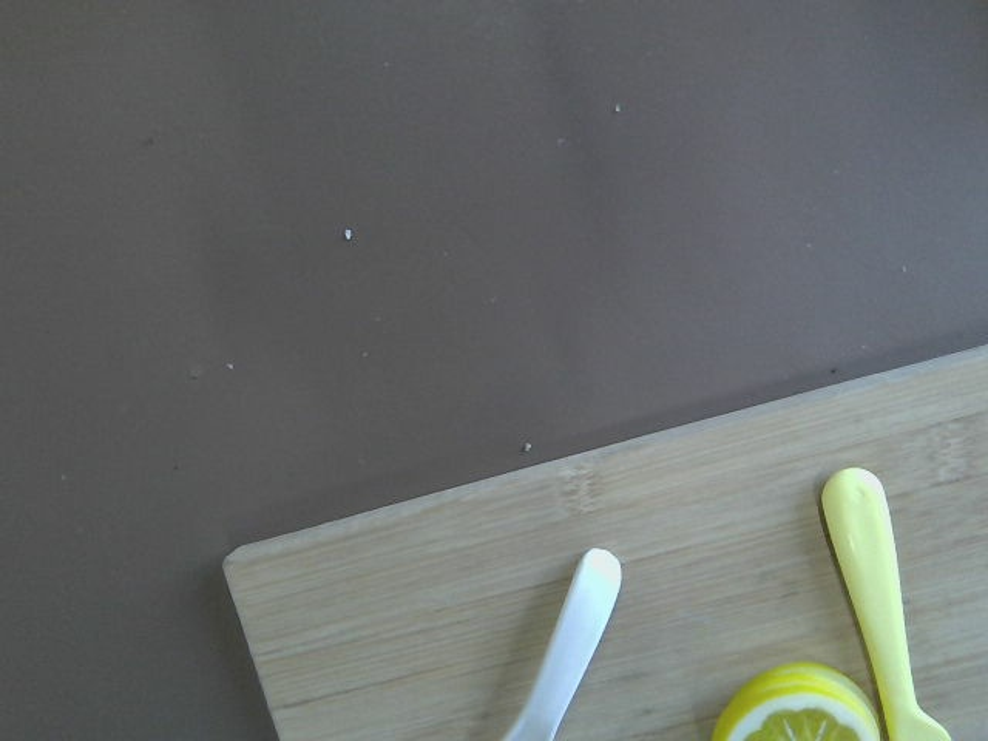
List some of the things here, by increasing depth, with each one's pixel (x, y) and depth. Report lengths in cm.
lemon slice: [798, 701]; 24.9 cm
yellow spoon: [857, 519]; 25.2 cm
white plastic utensil: [593, 590]; 25.7 cm
wooden cutting board: [433, 616]; 27.5 cm

